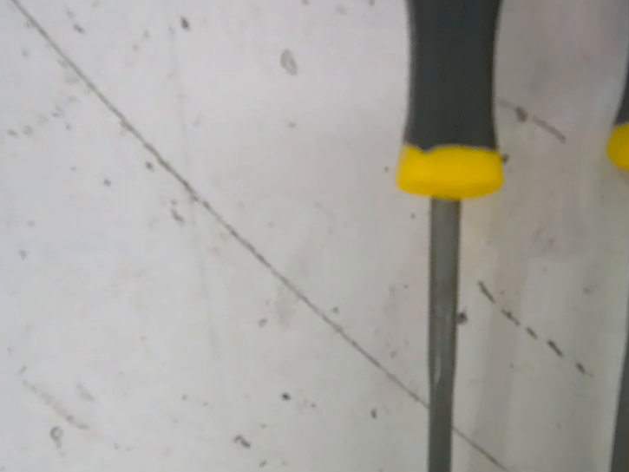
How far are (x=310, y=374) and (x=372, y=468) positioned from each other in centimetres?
1.8

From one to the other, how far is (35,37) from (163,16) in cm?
2.0

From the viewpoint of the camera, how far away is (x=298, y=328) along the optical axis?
0.095 meters

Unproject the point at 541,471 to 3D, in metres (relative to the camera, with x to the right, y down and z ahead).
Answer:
(0.037, 0.036, 0.087)

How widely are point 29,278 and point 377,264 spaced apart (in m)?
0.057

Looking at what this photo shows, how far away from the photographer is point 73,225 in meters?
0.103

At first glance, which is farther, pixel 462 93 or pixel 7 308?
pixel 7 308

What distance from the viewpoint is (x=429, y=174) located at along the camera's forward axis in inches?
2.89

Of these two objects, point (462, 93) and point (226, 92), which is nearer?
point (462, 93)

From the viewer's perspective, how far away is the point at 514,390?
87 mm

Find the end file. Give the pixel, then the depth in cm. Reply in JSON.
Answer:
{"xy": [450, 62], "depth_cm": 7.2}

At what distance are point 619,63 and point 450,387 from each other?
0.167 ft

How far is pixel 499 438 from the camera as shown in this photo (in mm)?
88

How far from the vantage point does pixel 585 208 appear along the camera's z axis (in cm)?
8.3

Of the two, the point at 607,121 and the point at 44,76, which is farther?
the point at 44,76

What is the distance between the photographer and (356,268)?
0.092m

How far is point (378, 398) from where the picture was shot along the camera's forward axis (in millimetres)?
93

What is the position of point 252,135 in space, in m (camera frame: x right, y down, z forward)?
(-0.008, -0.014, 0.095)
